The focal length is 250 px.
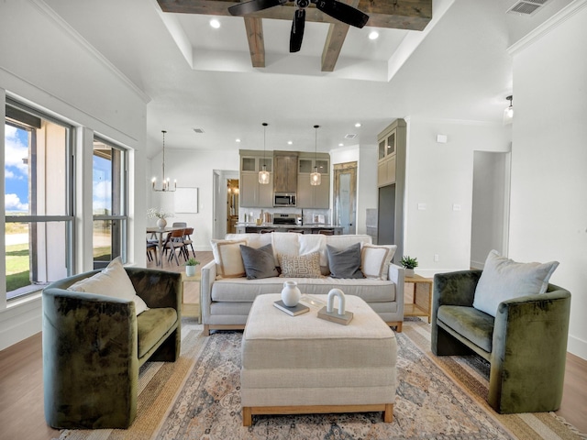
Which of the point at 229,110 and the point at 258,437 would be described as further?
the point at 229,110

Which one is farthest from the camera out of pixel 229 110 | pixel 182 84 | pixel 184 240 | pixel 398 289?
pixel 184 240

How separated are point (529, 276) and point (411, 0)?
239 centimetres

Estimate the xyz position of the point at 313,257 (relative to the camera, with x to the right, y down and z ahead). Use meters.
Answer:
(0.22, 0.41, 2.78)

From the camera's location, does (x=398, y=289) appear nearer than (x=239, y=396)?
No

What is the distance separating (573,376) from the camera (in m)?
1.84

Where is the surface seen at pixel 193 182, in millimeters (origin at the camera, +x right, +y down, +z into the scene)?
(-2834, -1058, 7230)

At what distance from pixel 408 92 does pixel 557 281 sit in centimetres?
282

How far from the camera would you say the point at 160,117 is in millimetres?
4828

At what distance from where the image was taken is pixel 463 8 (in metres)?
2.11

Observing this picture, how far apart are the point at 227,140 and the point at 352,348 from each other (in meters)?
5.93

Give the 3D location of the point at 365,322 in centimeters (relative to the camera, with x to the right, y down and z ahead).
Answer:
(43, 61, 152)

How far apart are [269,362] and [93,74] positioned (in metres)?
3.51

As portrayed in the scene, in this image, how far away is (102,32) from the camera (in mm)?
2506

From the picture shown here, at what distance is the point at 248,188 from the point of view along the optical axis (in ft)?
23.2

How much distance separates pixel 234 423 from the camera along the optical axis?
1.38m

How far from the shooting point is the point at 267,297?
77.1 inches

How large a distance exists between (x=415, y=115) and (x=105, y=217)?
16.7 feet

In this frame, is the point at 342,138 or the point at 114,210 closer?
the point at 114,210

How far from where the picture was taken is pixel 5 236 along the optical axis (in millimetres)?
2021

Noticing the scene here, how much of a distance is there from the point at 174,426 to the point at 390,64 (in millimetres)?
4110

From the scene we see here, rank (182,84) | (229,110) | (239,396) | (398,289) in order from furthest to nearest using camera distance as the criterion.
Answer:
(229,110)
(182,84)
(398,289)
(239,396)

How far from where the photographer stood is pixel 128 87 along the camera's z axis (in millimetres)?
3508
